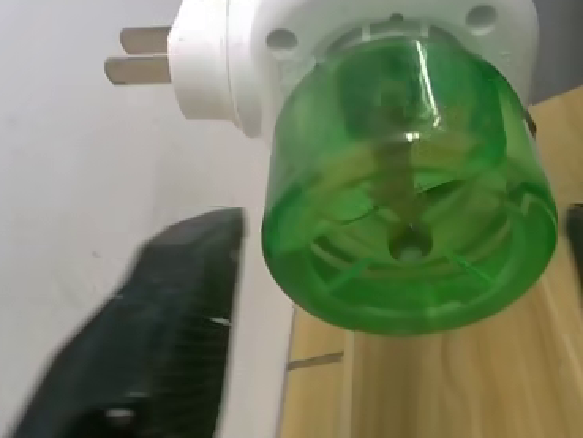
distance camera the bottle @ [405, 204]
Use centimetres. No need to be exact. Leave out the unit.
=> 9
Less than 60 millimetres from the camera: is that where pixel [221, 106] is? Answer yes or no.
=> no
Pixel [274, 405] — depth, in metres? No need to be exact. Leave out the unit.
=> 0.45
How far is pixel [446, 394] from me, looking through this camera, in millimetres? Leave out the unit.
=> 374
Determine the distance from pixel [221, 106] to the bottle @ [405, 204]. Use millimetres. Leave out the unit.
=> 50
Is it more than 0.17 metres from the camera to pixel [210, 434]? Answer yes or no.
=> no
